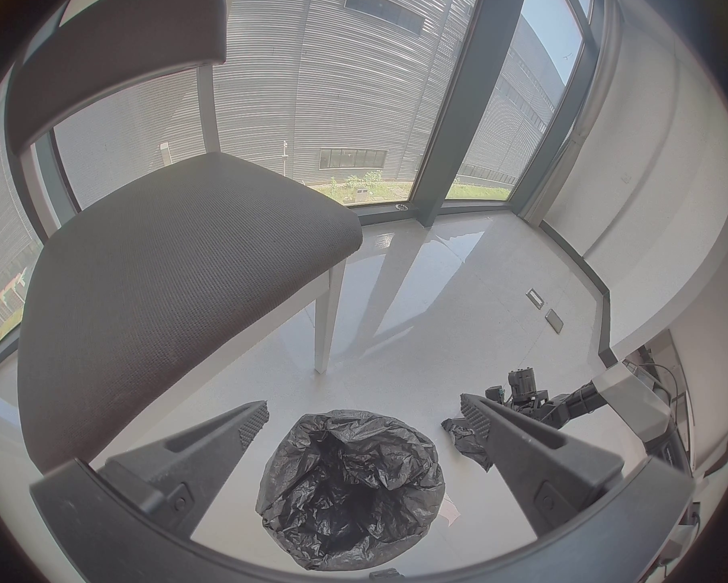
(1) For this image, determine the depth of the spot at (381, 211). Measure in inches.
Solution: 38.8
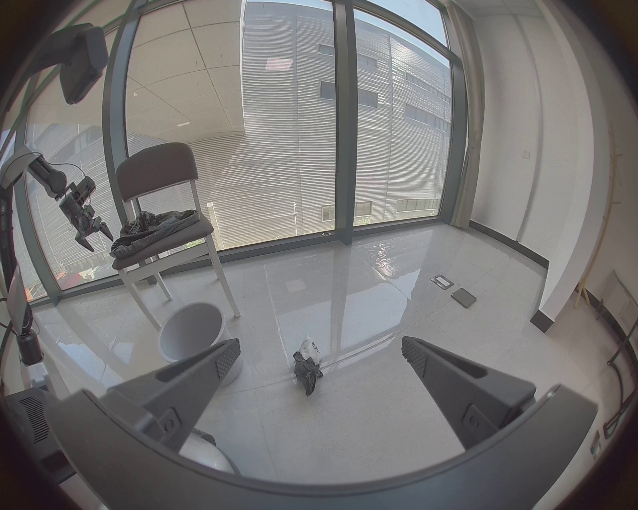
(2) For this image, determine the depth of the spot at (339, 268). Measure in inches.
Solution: 42.4
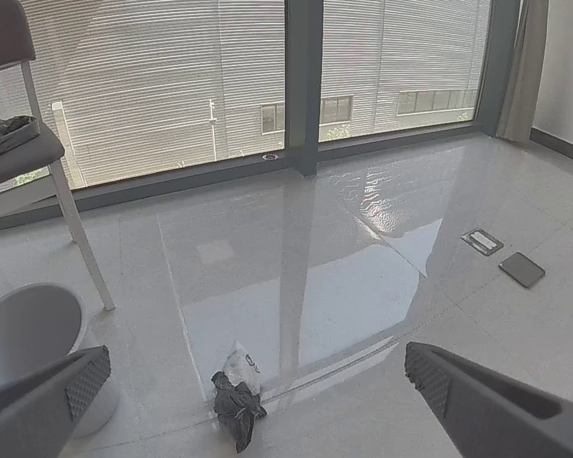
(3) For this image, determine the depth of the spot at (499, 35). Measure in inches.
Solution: 62.4
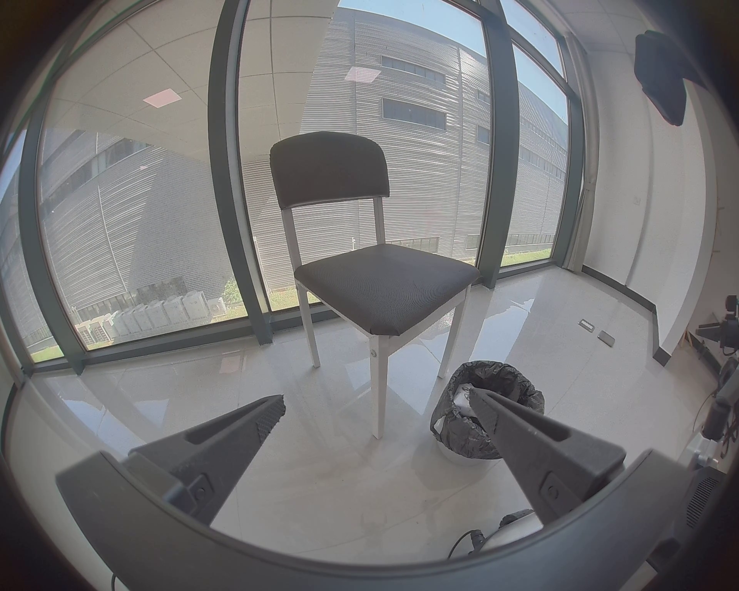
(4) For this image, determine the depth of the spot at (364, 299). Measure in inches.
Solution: 13.9
